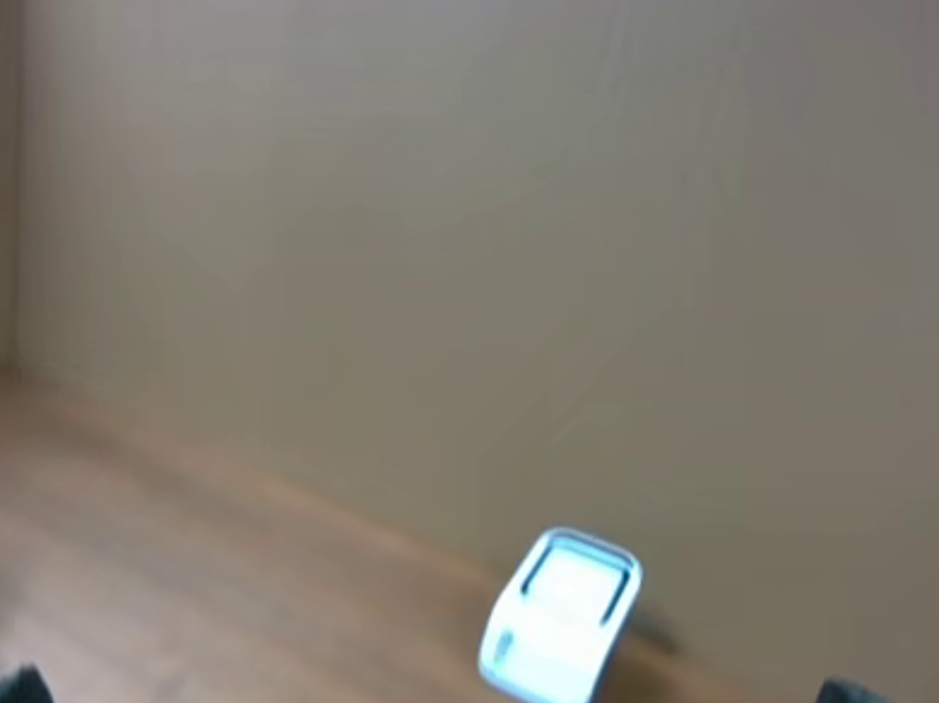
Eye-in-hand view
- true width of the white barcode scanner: 8.8 centimeters
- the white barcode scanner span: 14.4 centimeters
